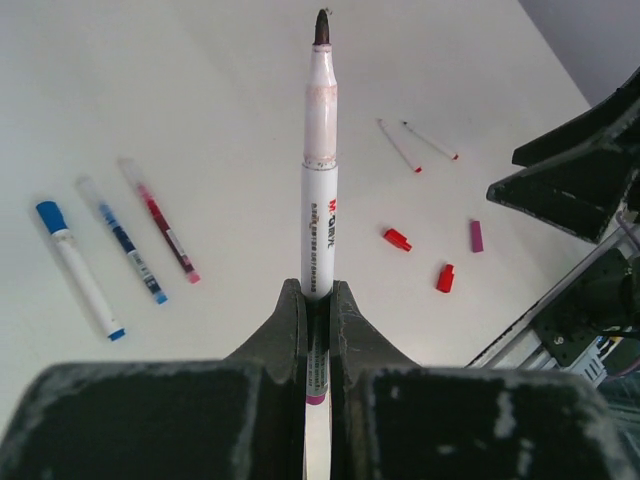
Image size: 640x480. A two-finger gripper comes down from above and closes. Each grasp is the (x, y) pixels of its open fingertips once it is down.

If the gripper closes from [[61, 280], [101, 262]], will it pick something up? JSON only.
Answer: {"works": true}

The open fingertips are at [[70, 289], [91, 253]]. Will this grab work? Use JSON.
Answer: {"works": false, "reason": "slips"}

